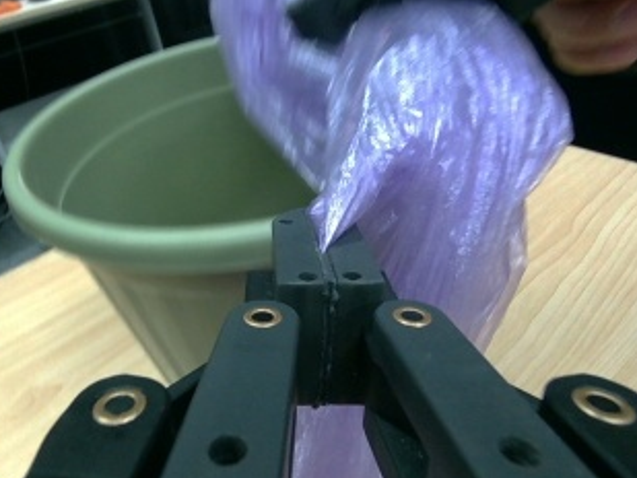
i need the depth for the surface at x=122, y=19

186.1 centimeters

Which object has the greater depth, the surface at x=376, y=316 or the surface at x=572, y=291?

the surface at x=572, y=291

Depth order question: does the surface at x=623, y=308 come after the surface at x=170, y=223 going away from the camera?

yes

